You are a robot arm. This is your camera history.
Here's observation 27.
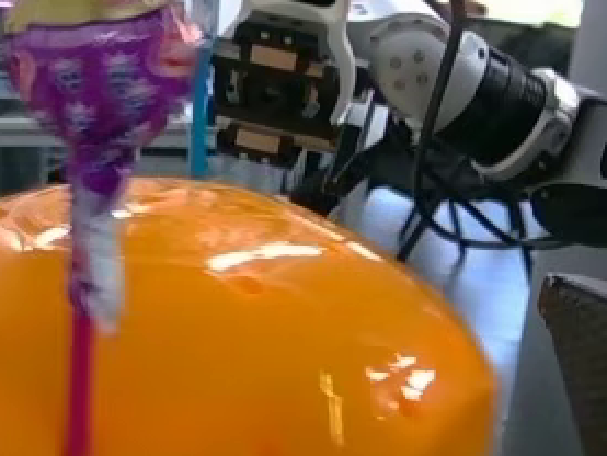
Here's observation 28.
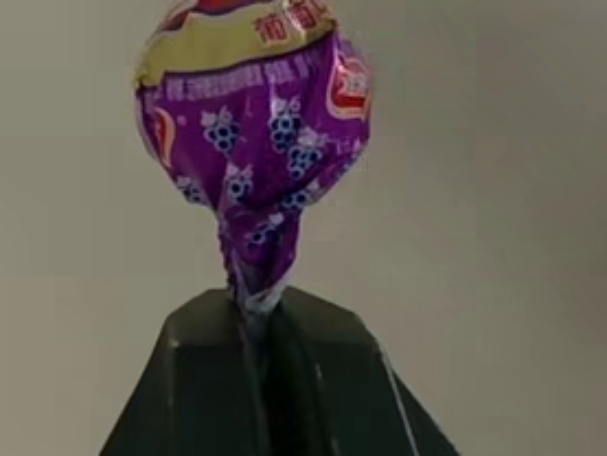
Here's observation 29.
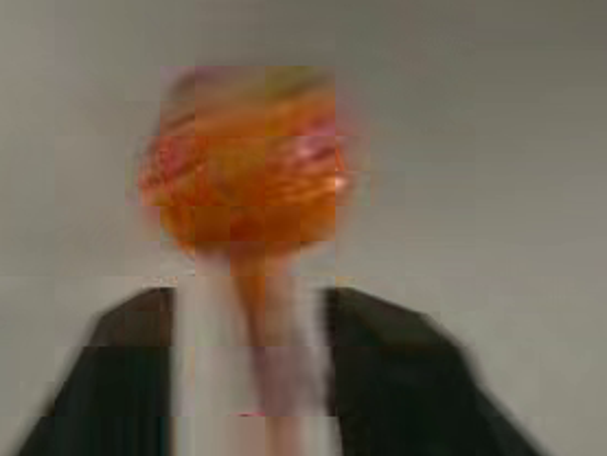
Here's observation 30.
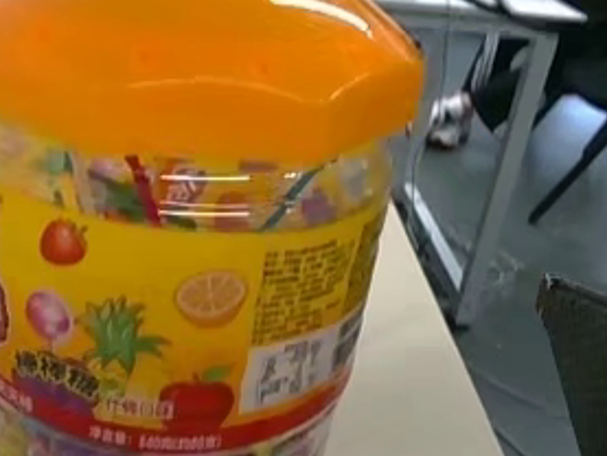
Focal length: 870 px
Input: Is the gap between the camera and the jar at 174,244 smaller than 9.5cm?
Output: No.
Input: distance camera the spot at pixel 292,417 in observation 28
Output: ~7.5cm.
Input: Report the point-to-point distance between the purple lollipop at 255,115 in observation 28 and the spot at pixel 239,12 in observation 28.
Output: ~1.2cm.
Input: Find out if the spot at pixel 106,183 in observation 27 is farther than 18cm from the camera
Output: No.
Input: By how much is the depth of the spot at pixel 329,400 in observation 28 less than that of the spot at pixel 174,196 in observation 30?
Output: 11.9cm.
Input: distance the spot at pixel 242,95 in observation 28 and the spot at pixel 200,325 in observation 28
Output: ~2.4cm.
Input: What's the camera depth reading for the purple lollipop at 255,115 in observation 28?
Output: ~8.8cm.
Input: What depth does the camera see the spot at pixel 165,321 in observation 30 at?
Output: ~20.5cm.
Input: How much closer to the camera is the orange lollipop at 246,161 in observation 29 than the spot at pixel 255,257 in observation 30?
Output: 10.8cm.
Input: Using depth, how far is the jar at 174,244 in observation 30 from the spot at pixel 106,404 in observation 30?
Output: ~5.2cm.
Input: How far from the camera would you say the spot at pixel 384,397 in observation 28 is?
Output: ~7.5cm.
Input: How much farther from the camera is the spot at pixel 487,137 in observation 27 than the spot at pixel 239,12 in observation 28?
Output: 34.8cm.
